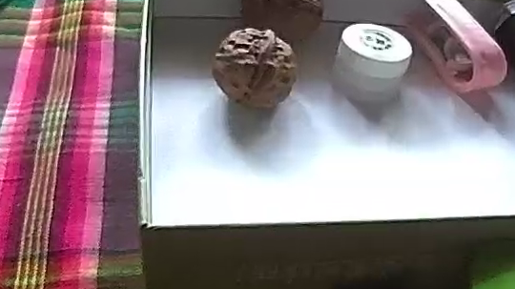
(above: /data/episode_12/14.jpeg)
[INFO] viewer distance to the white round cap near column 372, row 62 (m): 0.205
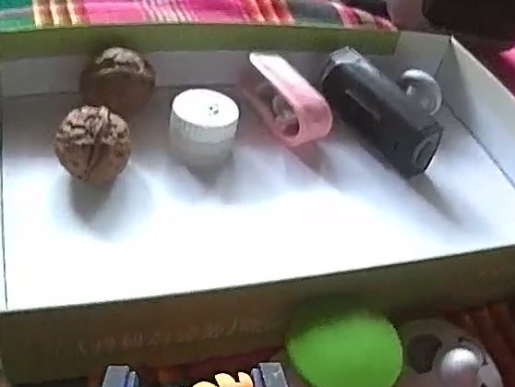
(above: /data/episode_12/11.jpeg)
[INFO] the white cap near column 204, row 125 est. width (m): 0.027
